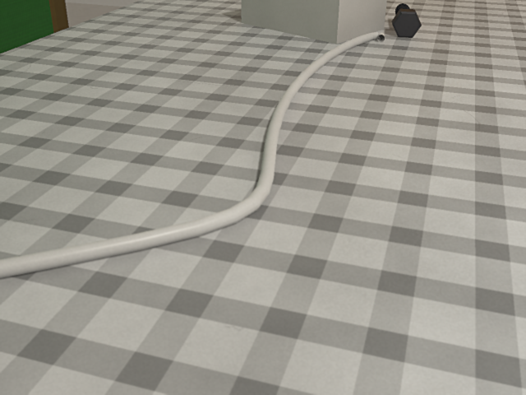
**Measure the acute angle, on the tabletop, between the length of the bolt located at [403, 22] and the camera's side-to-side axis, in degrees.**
82

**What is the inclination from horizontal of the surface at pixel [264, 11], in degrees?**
90

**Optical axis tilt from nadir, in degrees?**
61

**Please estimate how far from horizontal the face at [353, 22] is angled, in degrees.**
90

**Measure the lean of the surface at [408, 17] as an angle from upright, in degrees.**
2

